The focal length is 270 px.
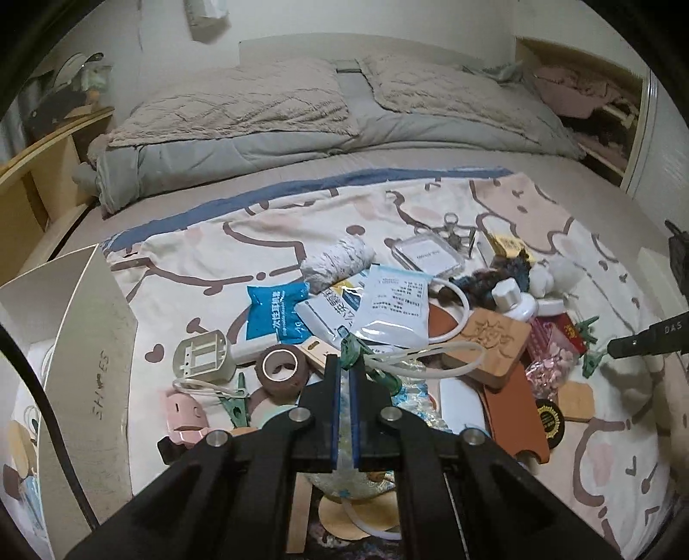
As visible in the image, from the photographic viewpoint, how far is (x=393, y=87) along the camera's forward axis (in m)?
0.626

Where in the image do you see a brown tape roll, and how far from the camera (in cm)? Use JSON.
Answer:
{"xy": [282, 371], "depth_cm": 20.4}

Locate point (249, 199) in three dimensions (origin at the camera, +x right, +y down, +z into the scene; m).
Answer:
(-0.148, -0.155, 0.389)

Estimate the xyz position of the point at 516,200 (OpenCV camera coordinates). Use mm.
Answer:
(357, -195, 430)

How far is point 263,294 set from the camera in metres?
0.258

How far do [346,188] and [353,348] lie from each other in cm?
32.8

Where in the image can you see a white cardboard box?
[86, 345]

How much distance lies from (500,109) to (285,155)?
2.578 ft

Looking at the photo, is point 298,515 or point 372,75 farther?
point 372,75

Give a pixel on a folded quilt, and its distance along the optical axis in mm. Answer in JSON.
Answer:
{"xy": [259, 121], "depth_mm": 542}

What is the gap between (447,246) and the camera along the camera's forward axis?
0.312 m

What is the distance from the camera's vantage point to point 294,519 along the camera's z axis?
4.62 inches

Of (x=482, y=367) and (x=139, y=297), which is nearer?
(x=482, y=367)

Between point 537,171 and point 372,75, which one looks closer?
point 537,171

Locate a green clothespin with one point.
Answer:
(381, 377)

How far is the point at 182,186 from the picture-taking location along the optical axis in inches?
20.79

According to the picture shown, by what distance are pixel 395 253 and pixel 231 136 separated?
1.740 feet

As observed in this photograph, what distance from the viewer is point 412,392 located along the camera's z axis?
0.183 metres

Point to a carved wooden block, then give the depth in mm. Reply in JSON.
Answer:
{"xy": [495, 349], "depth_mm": 191}

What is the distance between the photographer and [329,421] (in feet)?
0.270

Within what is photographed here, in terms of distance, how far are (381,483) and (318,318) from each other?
15.2 cm

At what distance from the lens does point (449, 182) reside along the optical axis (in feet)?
1.365
